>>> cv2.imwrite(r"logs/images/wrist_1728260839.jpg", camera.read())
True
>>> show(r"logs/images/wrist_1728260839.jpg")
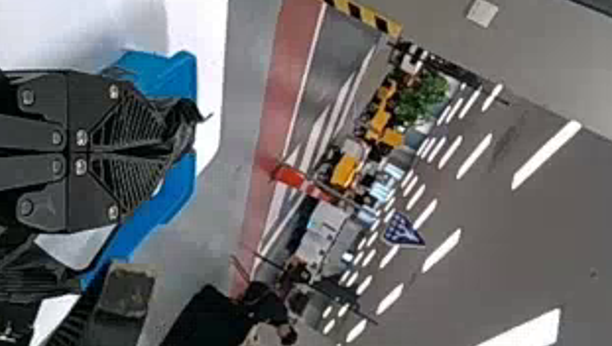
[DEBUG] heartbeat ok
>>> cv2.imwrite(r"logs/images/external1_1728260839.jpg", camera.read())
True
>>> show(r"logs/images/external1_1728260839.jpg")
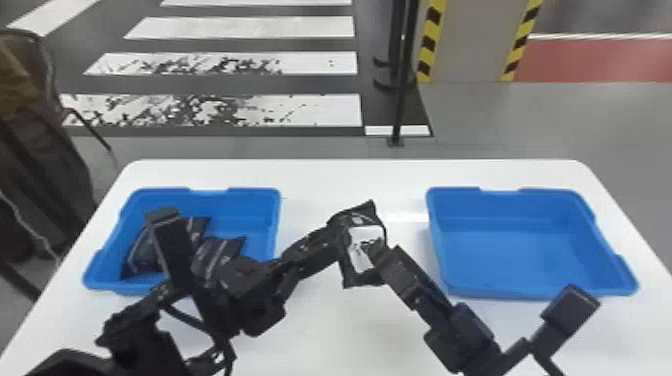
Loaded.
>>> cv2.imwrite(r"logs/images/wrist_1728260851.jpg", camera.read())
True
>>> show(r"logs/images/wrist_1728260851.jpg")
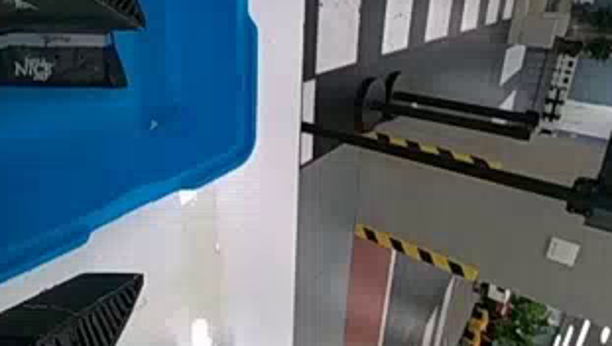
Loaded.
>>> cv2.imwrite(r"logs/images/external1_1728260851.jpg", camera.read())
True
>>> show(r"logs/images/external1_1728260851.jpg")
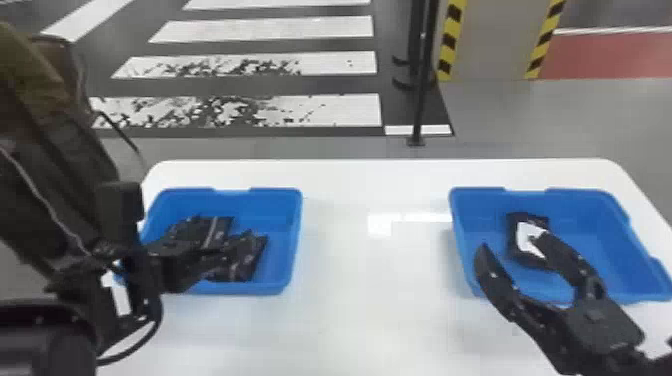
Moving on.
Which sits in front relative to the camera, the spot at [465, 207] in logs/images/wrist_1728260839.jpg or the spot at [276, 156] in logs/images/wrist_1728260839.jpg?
spot at [276, 156] in logs/images/wrist_1728260839.jpg
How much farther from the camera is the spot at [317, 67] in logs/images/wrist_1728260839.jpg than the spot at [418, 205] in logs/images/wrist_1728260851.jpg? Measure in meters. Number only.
1.95
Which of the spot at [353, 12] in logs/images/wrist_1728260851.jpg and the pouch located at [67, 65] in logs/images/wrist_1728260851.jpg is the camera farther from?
spot at [353, 12] in logs/images/wrist_1728260851.jpg
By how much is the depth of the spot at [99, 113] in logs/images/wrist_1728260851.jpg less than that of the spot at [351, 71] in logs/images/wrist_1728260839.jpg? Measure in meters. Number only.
5.97
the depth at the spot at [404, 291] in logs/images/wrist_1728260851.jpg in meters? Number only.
4.46
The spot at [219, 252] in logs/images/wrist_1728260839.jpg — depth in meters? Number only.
4.72
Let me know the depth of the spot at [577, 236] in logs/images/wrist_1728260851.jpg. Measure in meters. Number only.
2.12
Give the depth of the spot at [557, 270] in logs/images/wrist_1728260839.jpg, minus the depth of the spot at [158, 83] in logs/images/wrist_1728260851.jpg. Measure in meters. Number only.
3.02
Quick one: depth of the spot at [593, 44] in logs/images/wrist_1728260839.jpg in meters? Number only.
2.08
